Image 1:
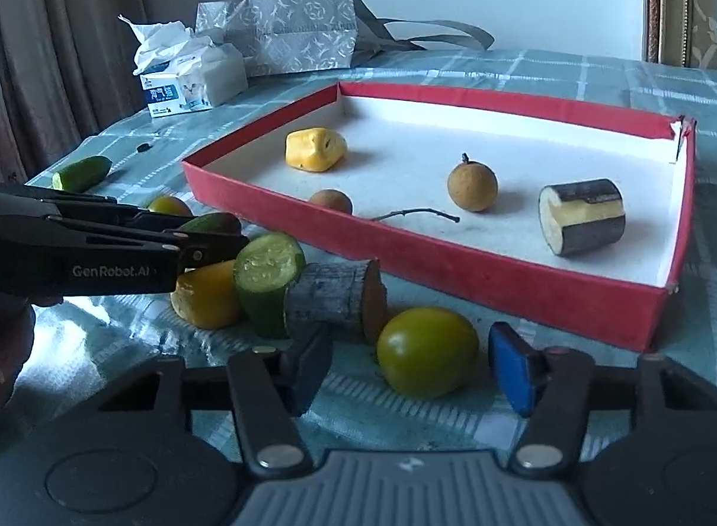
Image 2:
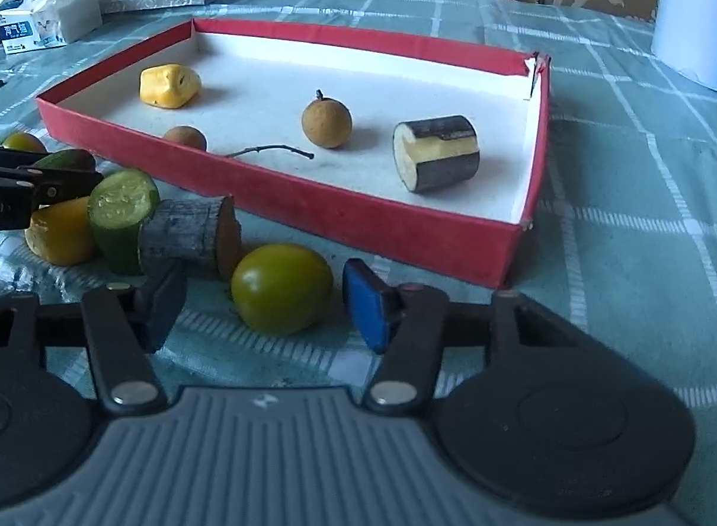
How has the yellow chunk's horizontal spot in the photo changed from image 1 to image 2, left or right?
left

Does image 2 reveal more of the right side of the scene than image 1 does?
yes

